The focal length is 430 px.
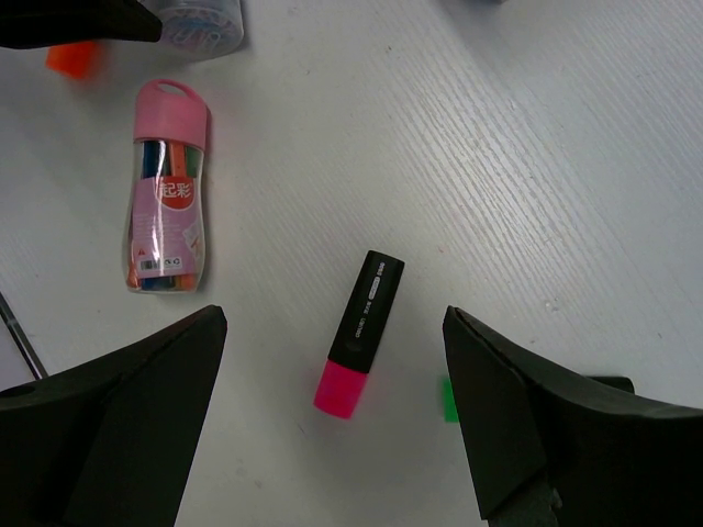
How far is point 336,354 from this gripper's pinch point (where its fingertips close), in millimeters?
122

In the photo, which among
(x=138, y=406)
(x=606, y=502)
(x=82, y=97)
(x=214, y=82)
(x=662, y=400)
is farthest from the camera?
(x=82, y=97)

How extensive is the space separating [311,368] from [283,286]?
0.188 feet

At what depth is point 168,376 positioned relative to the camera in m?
0.11

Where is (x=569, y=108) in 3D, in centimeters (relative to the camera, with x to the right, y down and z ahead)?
(12.6, -9.4, 24.7)

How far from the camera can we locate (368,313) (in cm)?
26.2

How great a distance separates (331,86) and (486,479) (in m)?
0.24

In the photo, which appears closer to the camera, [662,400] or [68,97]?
[662,400]

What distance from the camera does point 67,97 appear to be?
0.32 m

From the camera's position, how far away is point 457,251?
26.3 centimetres

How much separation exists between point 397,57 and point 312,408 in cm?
23.2

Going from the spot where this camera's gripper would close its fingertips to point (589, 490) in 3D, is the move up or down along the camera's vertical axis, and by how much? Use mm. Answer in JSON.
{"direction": "down", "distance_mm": 17}

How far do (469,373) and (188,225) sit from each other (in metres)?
0.20

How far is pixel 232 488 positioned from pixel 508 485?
261 mm

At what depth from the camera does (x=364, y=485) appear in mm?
281

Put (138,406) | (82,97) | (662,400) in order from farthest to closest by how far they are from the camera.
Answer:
(82,97) > (662,400) > (138,406)

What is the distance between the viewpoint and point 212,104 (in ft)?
0.96

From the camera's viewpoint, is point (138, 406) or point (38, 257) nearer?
point (138, 406)

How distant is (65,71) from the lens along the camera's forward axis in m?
0.30

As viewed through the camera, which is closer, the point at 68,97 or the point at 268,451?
the point at 268,451

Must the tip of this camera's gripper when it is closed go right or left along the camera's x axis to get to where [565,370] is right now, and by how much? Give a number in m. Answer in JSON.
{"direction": "right", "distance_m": 0.053}

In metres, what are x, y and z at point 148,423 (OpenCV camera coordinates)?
(-0.046, 0.035, 0.096)

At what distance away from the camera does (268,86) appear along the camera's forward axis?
283 millimetres

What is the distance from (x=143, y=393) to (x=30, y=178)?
0.32 meters

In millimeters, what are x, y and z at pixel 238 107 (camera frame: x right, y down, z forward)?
(-76, -109, 288)

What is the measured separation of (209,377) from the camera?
137 millimetres

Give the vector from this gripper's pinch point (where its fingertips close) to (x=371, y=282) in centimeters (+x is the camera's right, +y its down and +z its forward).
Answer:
(1.8, -0.9, 11.2)
